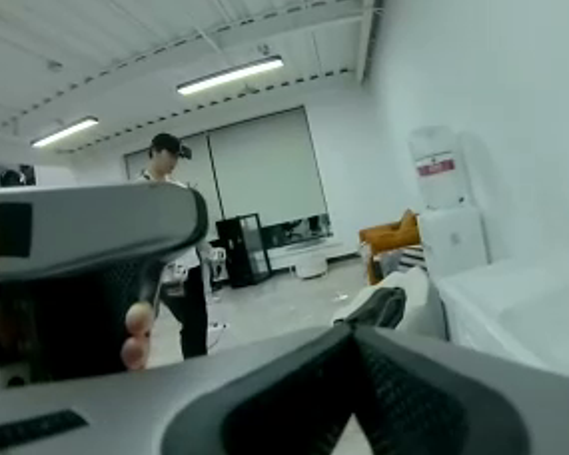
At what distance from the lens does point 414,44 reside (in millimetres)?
1698

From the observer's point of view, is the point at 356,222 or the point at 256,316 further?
the point at 356,222

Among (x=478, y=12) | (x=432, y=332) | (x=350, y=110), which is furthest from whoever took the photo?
(x=350, y=110)

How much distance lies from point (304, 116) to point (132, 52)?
6.965 ft

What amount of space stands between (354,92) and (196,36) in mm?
2030

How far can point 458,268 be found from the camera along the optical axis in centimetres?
138.9

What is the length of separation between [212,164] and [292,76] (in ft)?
5.062

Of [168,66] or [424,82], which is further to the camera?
[168,66]

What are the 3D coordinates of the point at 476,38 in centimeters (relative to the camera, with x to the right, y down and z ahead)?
(76.4, -78.3, 92.5)

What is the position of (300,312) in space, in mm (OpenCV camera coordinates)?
(137, 822, 2952)

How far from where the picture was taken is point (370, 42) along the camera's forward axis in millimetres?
3010

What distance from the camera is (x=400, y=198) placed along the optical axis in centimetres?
363.5

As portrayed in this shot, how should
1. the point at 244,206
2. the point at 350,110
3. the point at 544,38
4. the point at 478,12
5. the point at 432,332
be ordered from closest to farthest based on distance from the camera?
the point at 544,38 → the point at 478,12 → the point at 432,332 → the point at 350,110 → the point at 244,206

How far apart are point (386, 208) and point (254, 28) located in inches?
102.01

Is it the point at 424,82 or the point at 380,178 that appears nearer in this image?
the point at 424,82

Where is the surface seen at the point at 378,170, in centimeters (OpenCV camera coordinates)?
(117.1, -71.5, 364.3)

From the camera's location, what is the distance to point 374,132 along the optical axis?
3.578 m

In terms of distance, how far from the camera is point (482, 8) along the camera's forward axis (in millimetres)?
799

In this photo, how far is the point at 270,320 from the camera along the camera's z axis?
2959 millimetres

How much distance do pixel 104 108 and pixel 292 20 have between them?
2579 mm

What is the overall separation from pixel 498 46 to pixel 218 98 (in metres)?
3.680

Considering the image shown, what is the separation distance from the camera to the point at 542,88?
0.633 m

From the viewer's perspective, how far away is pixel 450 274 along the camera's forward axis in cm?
140.5
